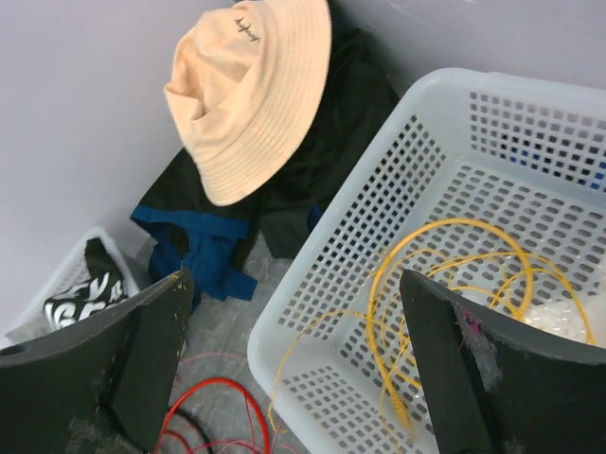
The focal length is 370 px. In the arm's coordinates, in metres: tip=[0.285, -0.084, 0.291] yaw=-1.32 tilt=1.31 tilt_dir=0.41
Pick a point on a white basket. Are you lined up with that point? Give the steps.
White basket: at (502, 150)
Going straight down, the gripper lands at: (441, 341)
Gap right in the picture: about 0.092 m
Gap up in the picture: about 0.177 m
Picture right, in the arm's axes = (cos(yaw), sin(yaw)) = (cos(-1.32), sin(-1.32)) = (0.248, -0.969)
Picture up, in the arm's axes = (-sin(yaw), cos(yaw)) = (0.969, 0.248)
Move = gap right * picture right + gap up * picture up = 0.092 * (0.248, -0.969) + 0.177 * (0.969, 0.248) = (0.194, -0.045) m
Target = tip + move = (0.285, -0.084) + (0.194, -0.045) = (0.479, -0.129) m
Length of the move = sqrt(0.194^2 + (-0.045)^2) = 0.199 m
Lined up (within 0.02 m)? 0.199 >= 0.02, so no
